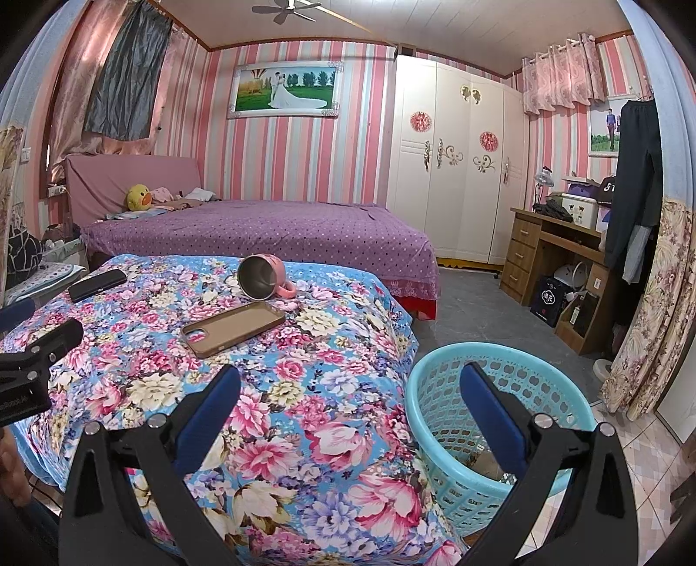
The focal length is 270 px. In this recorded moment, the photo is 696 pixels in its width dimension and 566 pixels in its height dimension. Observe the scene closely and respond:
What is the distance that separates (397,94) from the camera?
2031mm

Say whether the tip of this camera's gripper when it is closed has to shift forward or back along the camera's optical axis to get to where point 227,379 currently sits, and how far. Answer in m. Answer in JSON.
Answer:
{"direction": "back", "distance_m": 0.034}

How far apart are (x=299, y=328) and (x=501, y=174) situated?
2831mm

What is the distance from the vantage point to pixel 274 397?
9.56 inches

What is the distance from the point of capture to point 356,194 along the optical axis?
295.8 cm

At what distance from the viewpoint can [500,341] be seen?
1314 millimetres

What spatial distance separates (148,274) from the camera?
0.482m

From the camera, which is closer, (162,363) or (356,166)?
(162,363)

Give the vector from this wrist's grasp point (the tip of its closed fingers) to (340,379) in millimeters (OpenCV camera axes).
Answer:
(-10, 64, 147)

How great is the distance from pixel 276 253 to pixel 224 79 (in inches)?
115.95

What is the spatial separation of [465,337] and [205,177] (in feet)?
10.623

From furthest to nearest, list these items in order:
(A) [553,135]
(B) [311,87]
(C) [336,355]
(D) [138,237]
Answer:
(B) [311,87]
(A) [553,135]
(D) [138,237]
(C) [336,355]

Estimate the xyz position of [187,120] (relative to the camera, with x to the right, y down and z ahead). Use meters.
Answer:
(-1.923, -1.970, 2.310)

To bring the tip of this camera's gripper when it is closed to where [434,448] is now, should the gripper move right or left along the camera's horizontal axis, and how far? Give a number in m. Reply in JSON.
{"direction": "right", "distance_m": 0.070}

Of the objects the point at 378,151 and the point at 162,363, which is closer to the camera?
the point at 162,363

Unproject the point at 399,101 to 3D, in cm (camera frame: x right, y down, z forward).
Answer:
(47.3, -172.9, 205.8)

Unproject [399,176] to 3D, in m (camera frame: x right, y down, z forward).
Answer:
(0.471, -1.013, 2.314)

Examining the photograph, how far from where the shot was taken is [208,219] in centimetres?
131.1

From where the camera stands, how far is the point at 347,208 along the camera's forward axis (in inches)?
84.00

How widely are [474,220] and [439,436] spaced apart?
2.549m

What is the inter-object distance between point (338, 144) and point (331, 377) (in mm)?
2995

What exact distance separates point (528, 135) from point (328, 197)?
247.9 centimetres

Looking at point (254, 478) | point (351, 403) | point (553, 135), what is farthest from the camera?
point (553, 135)

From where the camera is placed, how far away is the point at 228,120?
253.9 cm

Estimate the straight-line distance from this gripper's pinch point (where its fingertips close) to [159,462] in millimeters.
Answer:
99

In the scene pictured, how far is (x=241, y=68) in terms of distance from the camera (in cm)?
227.0
